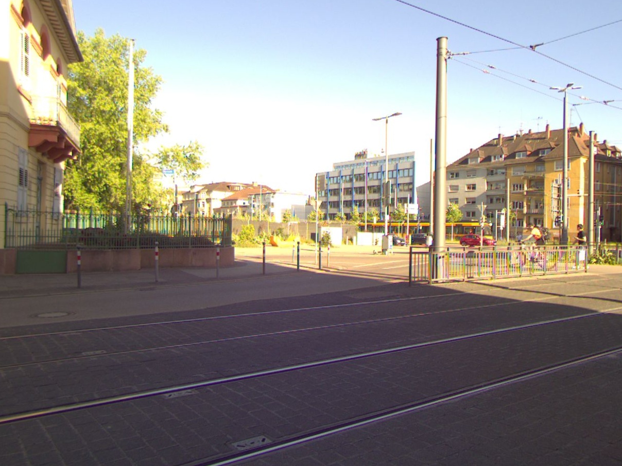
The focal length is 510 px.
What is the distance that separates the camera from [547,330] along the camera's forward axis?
7212 mm

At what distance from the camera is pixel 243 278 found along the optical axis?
1406 cm

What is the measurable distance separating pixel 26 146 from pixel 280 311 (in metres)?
12.6

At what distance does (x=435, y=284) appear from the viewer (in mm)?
12383

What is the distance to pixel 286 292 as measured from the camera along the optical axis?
400 inches

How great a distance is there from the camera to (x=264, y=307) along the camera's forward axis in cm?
871

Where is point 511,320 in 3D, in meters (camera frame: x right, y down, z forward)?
(3.11, 1.30, 8.01)

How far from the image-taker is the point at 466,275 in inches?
584

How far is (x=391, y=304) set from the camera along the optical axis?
9387mm

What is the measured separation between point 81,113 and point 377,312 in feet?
171

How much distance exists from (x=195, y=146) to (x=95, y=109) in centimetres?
1347

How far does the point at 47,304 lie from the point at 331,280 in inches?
278

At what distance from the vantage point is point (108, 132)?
2151 inches

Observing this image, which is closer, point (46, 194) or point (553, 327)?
point (553, 327)

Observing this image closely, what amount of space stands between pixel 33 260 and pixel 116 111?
132 ft

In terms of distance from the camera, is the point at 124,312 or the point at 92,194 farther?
the point at 92,194

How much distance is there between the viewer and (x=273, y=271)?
1606cm

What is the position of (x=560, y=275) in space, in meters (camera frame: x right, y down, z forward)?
(7.53, 1.23, 15.64)

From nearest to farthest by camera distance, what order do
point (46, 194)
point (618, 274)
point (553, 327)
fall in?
point (553, 327) < point (618, 274) < point (46, 194)

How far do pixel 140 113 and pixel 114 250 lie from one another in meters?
38.9

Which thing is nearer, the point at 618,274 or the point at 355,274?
the point at 355,274

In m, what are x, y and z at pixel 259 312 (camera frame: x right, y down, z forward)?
(-0.83, 1.24, 8.13)

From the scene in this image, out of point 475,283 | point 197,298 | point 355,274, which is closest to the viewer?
point 197,298
